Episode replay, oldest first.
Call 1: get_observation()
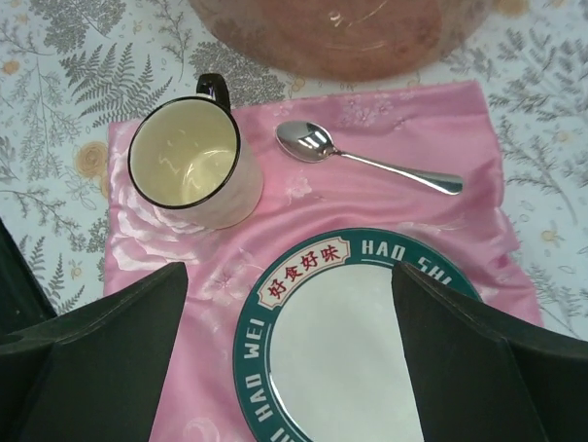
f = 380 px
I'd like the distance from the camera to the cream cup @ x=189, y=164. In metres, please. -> 0.337
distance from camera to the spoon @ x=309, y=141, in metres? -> 0.344
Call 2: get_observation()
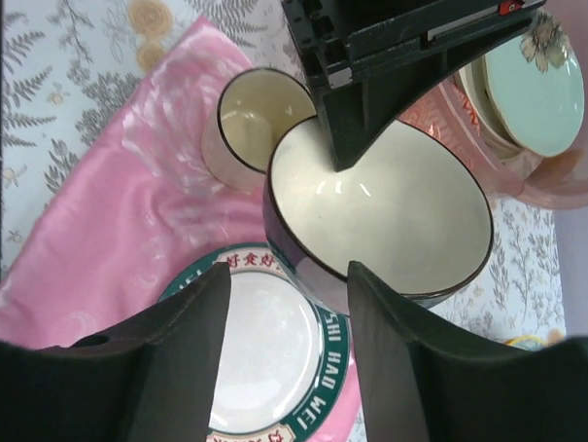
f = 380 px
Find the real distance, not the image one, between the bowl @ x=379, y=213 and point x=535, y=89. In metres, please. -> 0.394
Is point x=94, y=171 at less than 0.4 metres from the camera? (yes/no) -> Yes
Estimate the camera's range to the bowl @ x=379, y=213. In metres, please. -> 0.231
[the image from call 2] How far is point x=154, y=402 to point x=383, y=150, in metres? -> 0.192
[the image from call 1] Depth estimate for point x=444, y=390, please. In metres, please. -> 0.097
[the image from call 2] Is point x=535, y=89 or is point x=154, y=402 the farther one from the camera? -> point x=535, y=89
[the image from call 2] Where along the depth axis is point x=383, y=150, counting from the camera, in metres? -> 0.226
